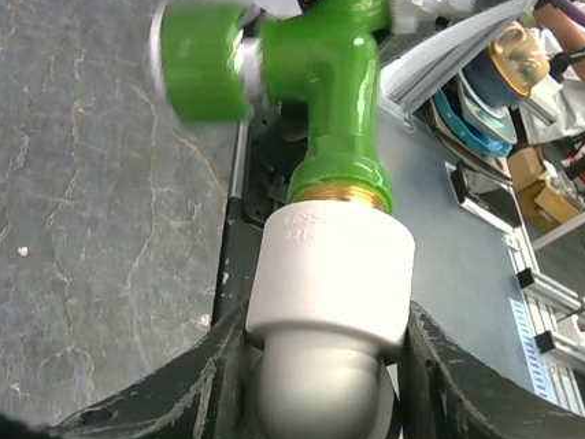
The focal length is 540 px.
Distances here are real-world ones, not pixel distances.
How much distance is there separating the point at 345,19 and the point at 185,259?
337 millimetres

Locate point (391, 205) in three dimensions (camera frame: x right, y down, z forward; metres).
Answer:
(0.025, -0.004, 0.136)

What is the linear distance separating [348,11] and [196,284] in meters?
0.327

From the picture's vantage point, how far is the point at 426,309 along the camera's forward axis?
0.638 metres

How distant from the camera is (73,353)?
372 mm

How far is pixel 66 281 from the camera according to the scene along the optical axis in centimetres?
39.8

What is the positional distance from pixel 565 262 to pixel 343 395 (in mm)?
3345

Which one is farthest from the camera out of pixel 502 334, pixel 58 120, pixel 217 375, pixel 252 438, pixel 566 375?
pixel 566 375

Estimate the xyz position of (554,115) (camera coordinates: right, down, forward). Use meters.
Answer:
(0.712, -0.282, 1.414)

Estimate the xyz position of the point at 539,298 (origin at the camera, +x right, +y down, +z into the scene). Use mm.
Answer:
(395, 126, 826)

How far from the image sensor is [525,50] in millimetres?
835

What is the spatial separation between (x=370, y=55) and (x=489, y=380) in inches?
4.07

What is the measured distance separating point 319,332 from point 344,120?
0.198 feet

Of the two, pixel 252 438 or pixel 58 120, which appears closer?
pixel 252 438

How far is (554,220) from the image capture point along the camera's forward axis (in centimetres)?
294.6

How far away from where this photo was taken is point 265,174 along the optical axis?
581 mm

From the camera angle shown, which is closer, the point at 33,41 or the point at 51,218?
the point at 51,218

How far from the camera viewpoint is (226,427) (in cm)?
8.2

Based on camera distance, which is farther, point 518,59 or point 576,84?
point 576,84

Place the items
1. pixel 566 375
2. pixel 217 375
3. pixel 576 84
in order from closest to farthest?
pixel 217 375 < pixel 566 375 < pixel 576 84

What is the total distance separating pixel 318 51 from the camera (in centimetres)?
15.9

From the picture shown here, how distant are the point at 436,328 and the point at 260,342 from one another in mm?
39

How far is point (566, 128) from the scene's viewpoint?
1.562m
